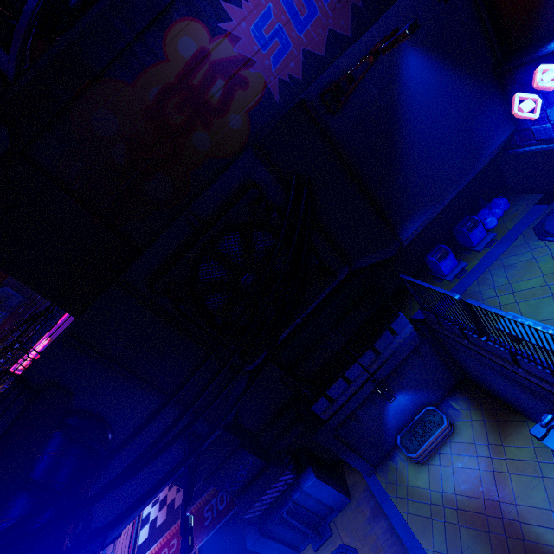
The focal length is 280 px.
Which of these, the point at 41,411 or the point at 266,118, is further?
the point at 266,118

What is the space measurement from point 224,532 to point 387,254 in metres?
17.9

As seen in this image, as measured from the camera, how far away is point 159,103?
27.5 ft

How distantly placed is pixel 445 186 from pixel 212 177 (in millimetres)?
7762

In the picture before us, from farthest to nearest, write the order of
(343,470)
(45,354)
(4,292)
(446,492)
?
1. (4,292)
2. (343,470)
3. (446,492)
4. (45,354)

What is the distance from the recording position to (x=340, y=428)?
11.3 metres

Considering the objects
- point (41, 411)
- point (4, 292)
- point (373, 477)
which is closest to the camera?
point (41, 411)

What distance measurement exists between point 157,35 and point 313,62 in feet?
15.9

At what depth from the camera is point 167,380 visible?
8.51 m

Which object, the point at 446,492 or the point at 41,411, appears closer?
the point at 41,411

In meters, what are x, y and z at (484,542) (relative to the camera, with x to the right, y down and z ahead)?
(6.69, 8.56, 8.94)

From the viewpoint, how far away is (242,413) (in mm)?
12031

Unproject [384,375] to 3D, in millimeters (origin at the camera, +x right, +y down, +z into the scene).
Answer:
(4271, 3893, 10977)

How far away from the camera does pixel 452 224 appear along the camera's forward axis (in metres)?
12.7

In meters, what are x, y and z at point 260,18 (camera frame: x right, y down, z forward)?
(-0.49, -7.97, 8.55)

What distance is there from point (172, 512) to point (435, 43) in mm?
28693

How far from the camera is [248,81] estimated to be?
350 inches

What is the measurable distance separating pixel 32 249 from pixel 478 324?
13103mm

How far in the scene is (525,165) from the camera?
1099cm

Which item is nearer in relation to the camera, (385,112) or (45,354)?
(45,354)

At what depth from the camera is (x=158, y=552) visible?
18031 millimetres

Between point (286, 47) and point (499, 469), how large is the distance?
637 inches

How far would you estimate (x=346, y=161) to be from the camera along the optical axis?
793cm
